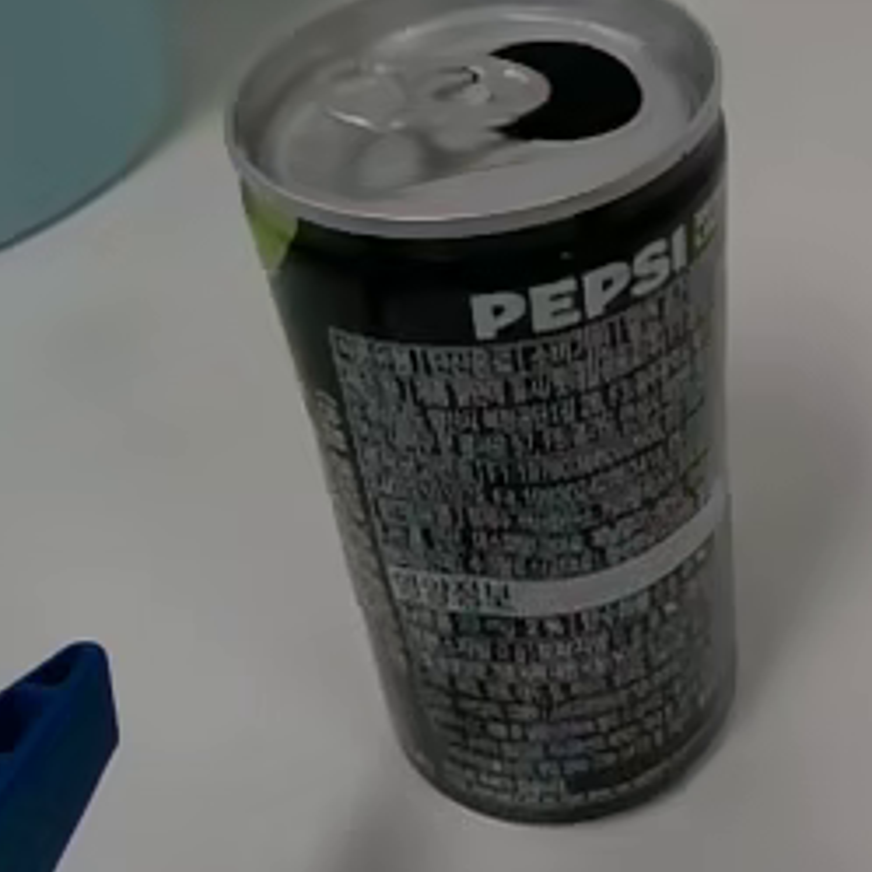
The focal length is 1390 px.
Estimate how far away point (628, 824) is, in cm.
19.1
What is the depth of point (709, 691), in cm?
19.0
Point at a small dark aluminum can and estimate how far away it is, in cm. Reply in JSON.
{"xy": [502, 386], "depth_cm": 13.9}
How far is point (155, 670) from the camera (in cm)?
21.8
